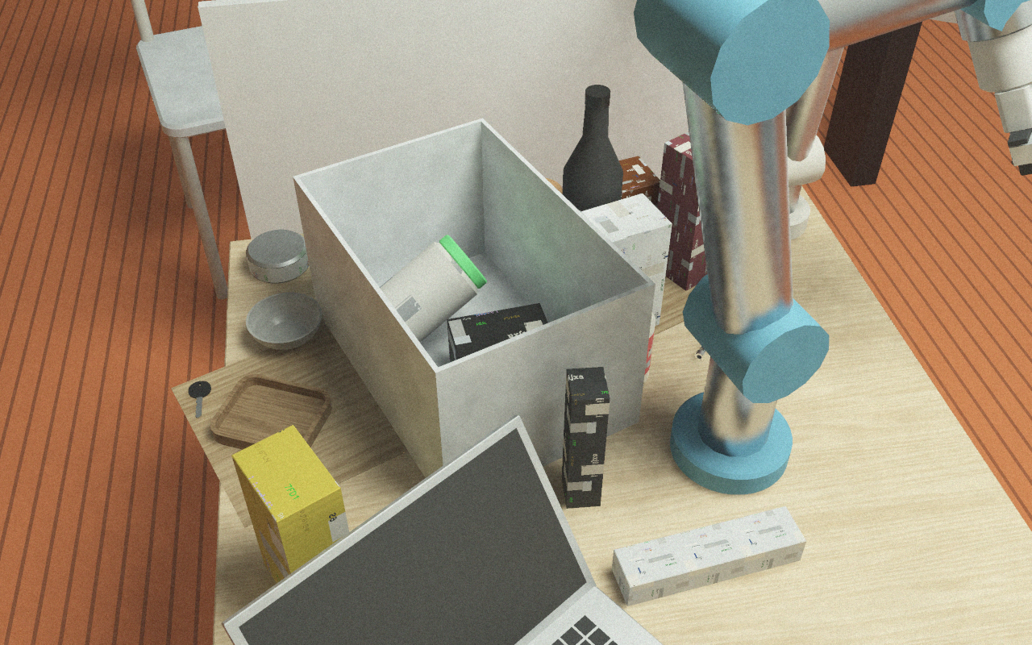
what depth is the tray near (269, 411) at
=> approx. 1.23 m
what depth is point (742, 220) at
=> approx. 0.88 m
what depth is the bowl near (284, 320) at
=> approx. 1.35 m
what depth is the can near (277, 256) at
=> approx. 1.40 m
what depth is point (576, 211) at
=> approx. 1.16 m
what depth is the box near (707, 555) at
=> approx. 1.04 m
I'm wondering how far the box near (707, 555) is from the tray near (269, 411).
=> approx. 0.55 m
